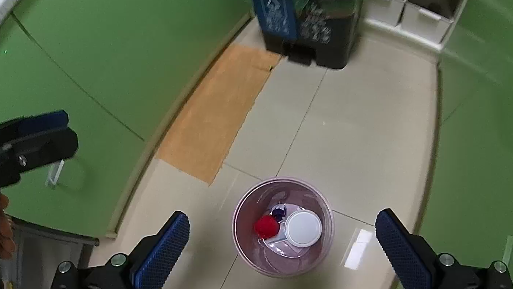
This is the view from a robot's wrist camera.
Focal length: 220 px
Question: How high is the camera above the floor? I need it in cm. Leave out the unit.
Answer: 65.5

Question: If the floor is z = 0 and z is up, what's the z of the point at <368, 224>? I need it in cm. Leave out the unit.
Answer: 0.0

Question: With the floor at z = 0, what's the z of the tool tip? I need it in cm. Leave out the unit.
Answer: 52.2

